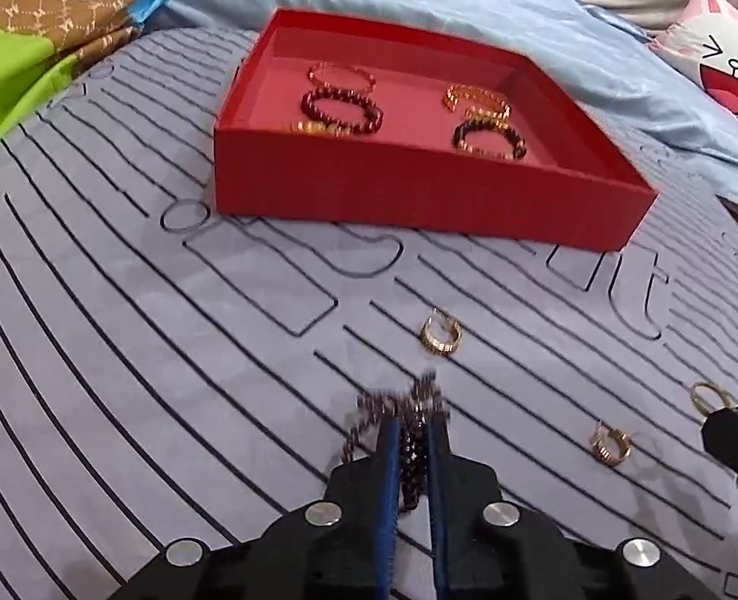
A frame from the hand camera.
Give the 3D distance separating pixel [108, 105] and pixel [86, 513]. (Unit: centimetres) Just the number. 28.1
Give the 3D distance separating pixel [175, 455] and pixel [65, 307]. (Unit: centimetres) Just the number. 8.6
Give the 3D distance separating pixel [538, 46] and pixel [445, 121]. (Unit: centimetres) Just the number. 30.8
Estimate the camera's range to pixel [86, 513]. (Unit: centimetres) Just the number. 11.6
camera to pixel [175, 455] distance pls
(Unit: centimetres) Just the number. 13.8
